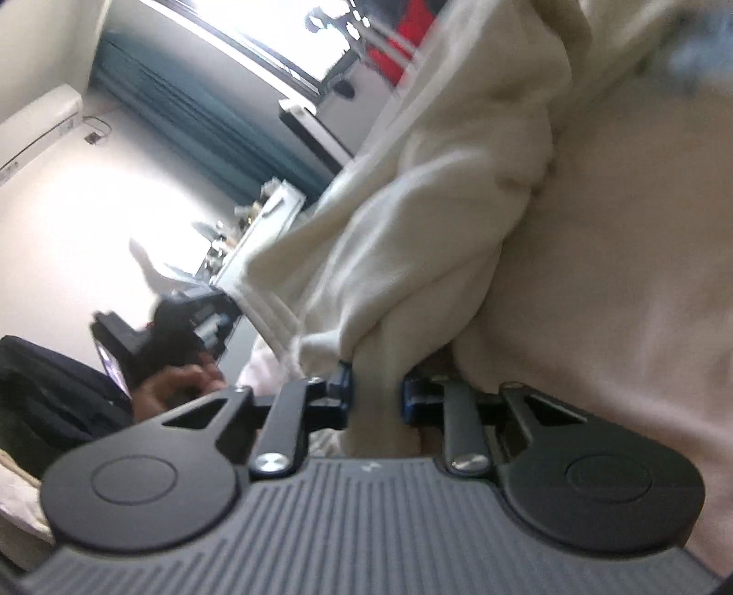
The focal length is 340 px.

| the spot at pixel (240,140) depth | 1.78 m |
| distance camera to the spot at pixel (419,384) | 0.10 m |
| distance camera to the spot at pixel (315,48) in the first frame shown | 1.48 m |
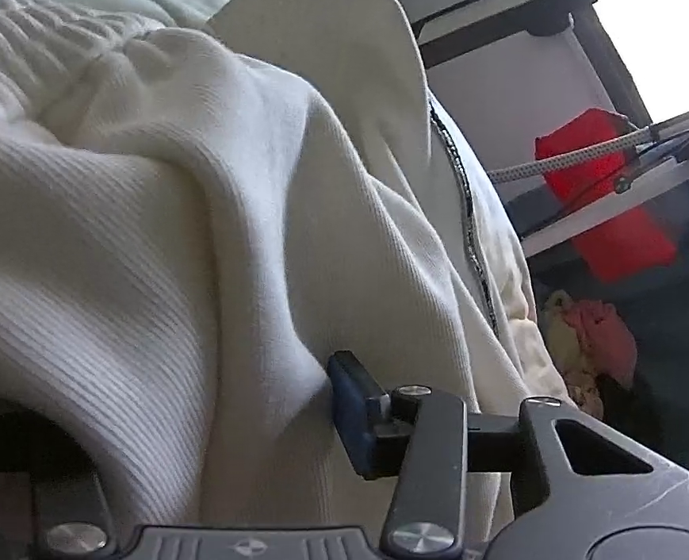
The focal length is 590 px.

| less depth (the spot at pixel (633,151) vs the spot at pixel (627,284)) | the spot at pixel (633,151) |
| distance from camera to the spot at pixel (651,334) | 1.49 m |
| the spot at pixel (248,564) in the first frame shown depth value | 0.03 m |
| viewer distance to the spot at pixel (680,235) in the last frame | 1.38 m |
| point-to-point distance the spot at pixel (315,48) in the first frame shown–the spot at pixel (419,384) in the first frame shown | 1.92 m |
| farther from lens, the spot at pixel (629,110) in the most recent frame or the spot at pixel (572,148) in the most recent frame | the spot at pixel (629,110) in the most recent frame |
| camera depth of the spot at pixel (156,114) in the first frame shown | 1.65 m |
